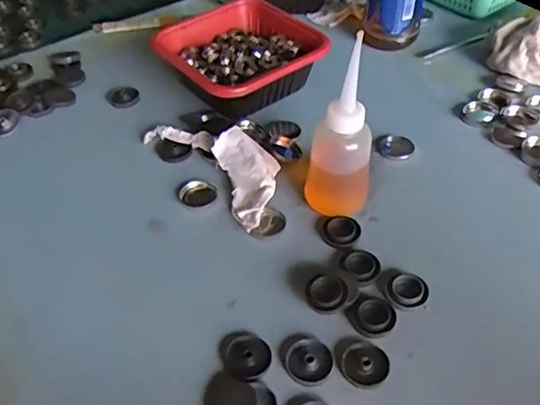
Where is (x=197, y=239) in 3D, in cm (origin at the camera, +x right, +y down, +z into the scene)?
(-6.1, 3.2, 46.3)

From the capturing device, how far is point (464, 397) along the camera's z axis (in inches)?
14.32

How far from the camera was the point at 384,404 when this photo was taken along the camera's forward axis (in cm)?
35.8

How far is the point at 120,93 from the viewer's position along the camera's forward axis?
600 mm

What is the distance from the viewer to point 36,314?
42.3cm

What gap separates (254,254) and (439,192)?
18.4 centimetres

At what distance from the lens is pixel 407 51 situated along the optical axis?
671mm

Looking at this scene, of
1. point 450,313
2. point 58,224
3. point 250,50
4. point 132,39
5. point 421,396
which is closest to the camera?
point 421,396

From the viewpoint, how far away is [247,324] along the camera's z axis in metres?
0.41

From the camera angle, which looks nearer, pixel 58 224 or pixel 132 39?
pixel 58 224

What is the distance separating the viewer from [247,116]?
57.0 cm

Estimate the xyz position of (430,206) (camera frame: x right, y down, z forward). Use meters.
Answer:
(0.144, 0.004, 0.490)

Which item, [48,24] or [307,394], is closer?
[307,394]

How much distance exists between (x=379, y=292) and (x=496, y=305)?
0.301 feet

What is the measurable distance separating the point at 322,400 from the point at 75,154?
336mm

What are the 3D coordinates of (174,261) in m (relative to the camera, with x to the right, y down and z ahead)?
(-0.078, 0.048, 0.448)

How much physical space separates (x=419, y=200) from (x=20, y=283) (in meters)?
0.35

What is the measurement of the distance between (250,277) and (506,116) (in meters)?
0.32

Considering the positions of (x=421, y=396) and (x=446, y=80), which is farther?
(x=446, y=80)

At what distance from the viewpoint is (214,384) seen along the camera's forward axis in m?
0.37

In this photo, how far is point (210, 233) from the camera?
46.8 centimetres

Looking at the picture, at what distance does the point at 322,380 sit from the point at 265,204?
162mm

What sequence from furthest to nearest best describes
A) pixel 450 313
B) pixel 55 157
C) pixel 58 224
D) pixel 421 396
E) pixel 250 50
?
pixel 250 50
pixel 55 157
pixel 58 224
pixel 450 313
pixel 421 396
